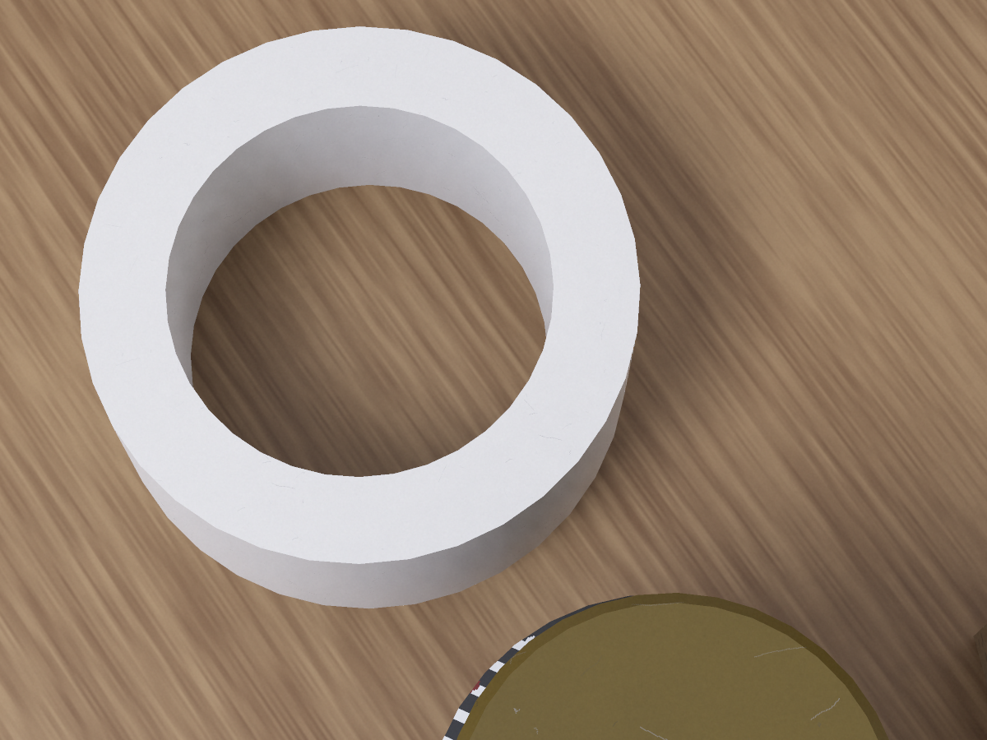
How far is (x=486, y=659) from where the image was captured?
0.557 meters

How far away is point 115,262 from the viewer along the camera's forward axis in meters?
0.529

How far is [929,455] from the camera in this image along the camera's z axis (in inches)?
22.40

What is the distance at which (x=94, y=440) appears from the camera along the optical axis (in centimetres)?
56.9

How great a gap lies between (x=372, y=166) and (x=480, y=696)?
0.174 m

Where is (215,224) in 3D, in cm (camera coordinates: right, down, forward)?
(-5.8, -3.0, 55.8)

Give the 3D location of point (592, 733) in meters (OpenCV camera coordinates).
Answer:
(0.016, 0.057, 0.426)

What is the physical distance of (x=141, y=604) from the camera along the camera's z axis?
0.560 meters

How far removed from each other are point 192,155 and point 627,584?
126mm

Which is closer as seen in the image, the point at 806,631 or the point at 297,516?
the point at 297,516

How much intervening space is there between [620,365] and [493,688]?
0.111m

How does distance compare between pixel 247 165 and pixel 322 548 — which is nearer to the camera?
pixel 322 548

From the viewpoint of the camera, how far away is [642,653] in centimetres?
42.9

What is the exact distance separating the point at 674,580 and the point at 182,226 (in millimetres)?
126

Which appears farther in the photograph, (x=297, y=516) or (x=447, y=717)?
(x=447, y=717)

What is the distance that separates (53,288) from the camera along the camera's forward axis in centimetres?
57.8

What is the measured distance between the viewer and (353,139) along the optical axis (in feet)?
1.824

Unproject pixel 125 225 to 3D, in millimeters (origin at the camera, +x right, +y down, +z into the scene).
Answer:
(-72, -28, 531)

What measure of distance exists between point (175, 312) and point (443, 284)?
64 millimetres

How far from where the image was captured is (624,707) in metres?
0.427
